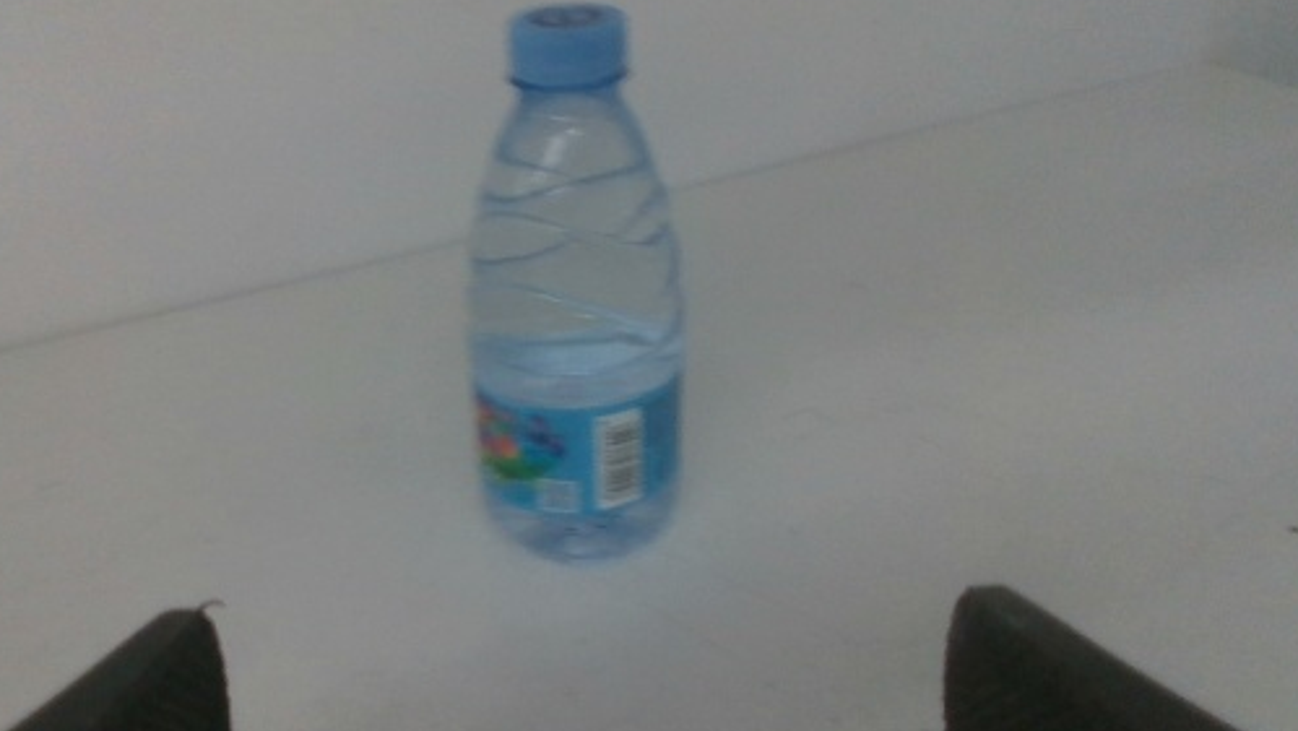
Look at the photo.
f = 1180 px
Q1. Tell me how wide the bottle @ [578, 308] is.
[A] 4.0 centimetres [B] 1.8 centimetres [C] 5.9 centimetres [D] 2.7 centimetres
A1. [C] 5.9 centimetres

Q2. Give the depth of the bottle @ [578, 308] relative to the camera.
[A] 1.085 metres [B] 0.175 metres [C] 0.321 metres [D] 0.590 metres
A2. [C] 0.321 metres

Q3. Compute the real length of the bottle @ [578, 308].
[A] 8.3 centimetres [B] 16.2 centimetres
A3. [B] 16.2 centimetres

